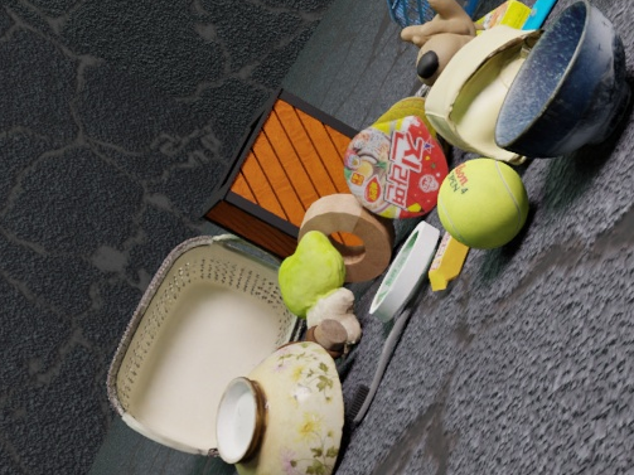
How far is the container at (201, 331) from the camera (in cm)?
135.5
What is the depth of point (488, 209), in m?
0.797
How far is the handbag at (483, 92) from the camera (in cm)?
93.4
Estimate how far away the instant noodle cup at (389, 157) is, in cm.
113.3
